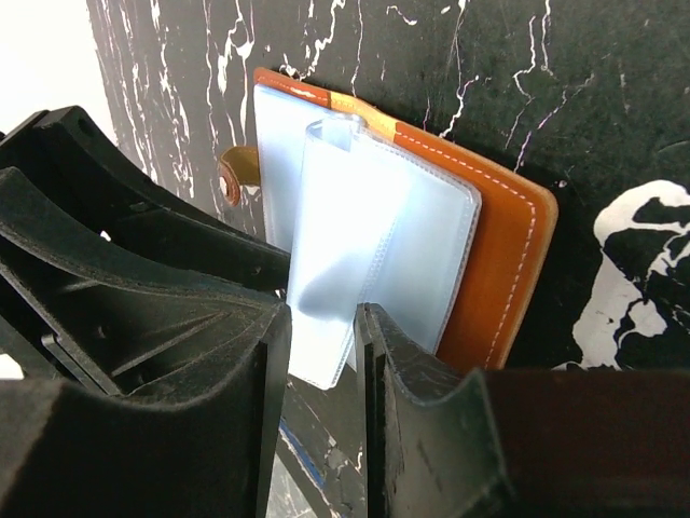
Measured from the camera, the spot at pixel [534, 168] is 0.106 m away.
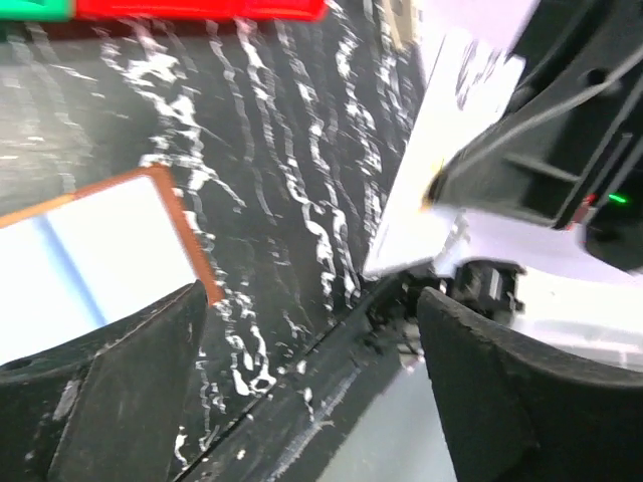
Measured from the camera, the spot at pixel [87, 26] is 0.239 m away.
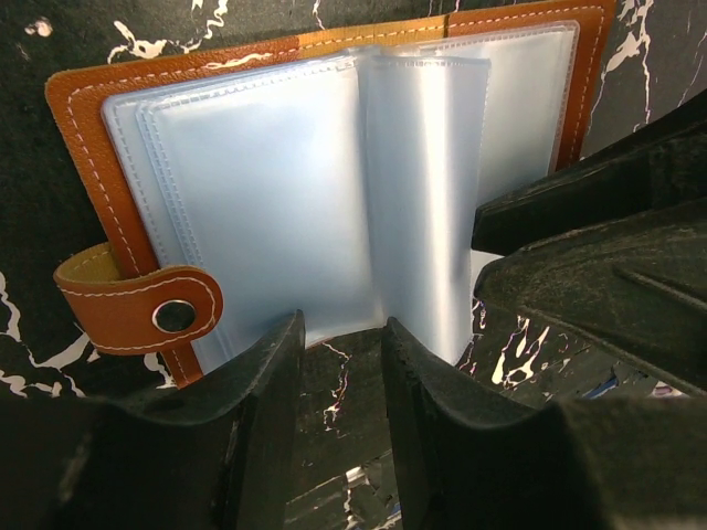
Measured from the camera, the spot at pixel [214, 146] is 0.103 m away.
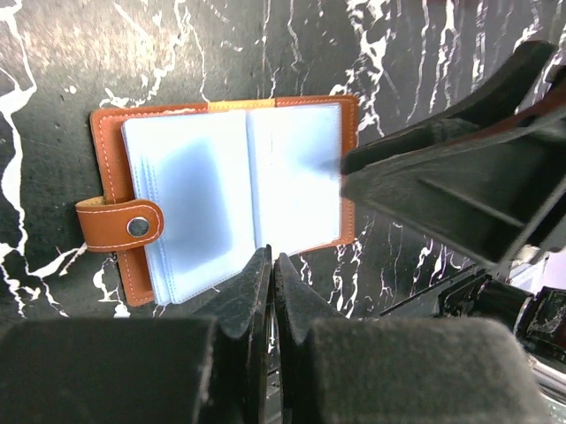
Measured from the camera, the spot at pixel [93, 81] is 0.153 m away.
